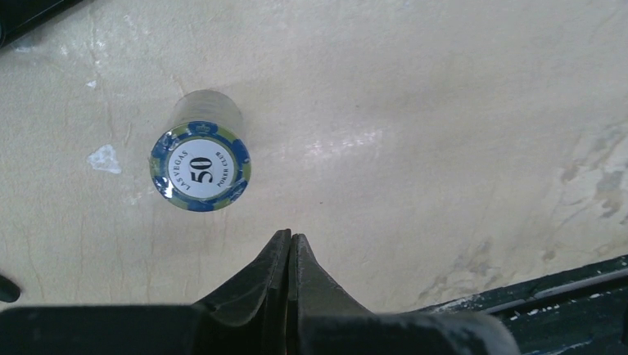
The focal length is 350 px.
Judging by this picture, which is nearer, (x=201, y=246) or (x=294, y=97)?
(x=294, y=97)

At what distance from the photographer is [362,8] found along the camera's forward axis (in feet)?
0.636

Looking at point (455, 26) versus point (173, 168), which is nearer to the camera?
point (173, 168)

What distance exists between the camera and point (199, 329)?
34mm

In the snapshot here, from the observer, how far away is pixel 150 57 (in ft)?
0.591

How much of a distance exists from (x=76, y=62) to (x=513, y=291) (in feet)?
1.231

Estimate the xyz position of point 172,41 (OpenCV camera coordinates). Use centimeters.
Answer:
(-7.3, -7.0, 18.0)

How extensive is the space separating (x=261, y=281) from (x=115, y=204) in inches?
6.26

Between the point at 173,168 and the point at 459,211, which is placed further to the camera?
the point at 459,211

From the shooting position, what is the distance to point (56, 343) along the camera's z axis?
3.0cm

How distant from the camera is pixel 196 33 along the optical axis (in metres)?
0.181

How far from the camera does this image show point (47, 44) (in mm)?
168

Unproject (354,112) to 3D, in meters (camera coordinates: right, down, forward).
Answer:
(0.025, -0.040, 0.217)

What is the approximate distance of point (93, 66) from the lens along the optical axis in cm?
17.6

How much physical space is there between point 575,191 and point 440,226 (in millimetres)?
120

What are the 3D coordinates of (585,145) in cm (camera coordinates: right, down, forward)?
(20.8, -2.5, 27.0)

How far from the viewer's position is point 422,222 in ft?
0.872

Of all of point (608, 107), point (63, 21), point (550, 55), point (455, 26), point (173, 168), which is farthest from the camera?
point (608, 107)

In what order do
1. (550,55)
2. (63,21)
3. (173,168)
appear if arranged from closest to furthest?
(173,168) < (63,21) < (550,55)

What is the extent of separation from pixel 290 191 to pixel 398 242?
97mm

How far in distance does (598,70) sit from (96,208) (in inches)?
13.40

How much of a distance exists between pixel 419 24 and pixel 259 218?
0.504ft

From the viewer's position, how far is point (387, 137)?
230mm
